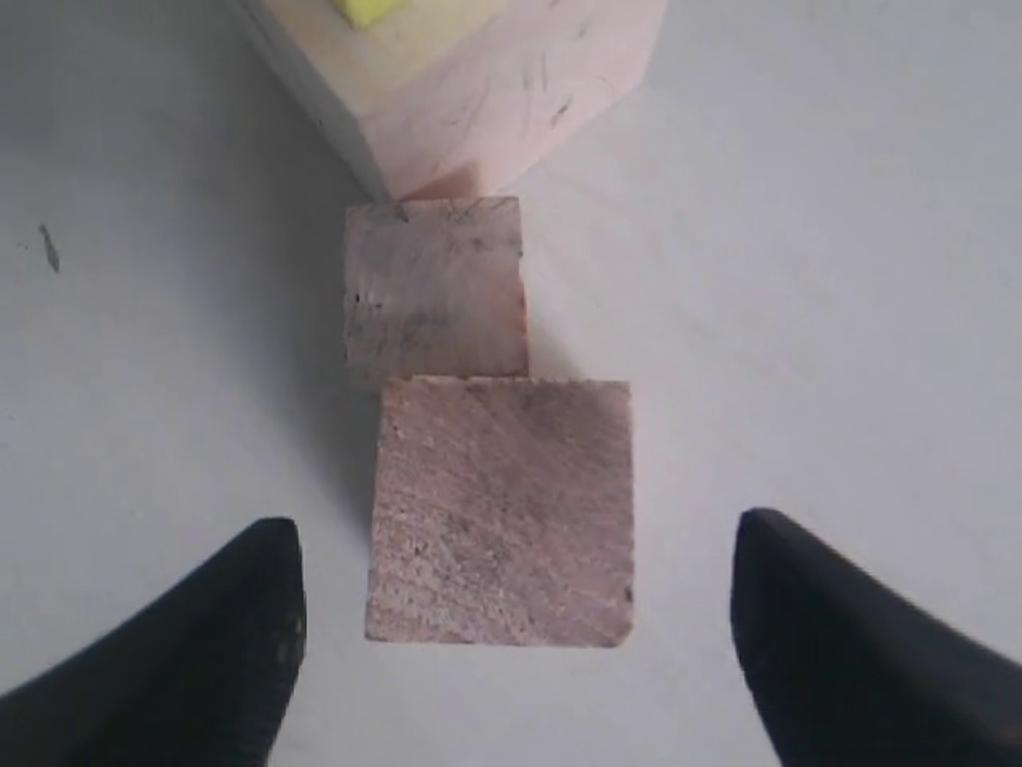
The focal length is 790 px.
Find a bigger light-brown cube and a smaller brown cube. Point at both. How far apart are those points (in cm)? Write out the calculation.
Bigger light-brown cube: at (503, 512), depth ≈ 14.5 cm
Smaller brown cube: at (435, 288), depth ≈ 16.4 cm
Offset in the image plane ≈ 4.5 cm
Depth offset = 16.4 - 14.5 = 1.9 cm
Total distance = √(offset in the image plane² + depth offset²) = √(4.5² + 1.9²) = 4.9 cm
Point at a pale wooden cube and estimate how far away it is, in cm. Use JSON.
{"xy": [497, 82], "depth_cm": 15.5}
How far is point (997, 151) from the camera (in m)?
0.210
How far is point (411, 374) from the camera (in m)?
0.160
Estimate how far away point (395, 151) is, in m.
0.151
